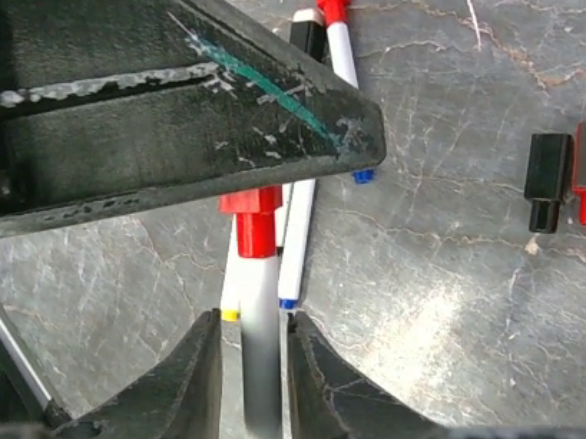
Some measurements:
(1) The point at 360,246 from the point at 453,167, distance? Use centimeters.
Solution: Around 5.0 cm, point to point.
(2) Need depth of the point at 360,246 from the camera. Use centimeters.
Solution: 24.2 cm or so.
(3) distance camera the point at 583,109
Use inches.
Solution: Approximately 8.0 in.
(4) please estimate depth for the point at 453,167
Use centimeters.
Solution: 22.6 cm, roughly.
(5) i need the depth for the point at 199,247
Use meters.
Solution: 0.292 m or so.
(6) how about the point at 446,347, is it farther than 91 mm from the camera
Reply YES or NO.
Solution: YES.
